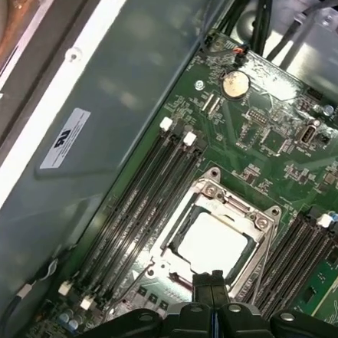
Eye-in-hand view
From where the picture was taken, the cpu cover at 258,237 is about 23 centimeters away.
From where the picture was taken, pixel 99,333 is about 10 centimeters away.
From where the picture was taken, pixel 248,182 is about 23 centimeters away.
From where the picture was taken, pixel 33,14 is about 27 centimeters away.
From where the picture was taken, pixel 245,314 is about 10 centimeters away.
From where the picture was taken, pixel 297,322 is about 10 centimeters away.
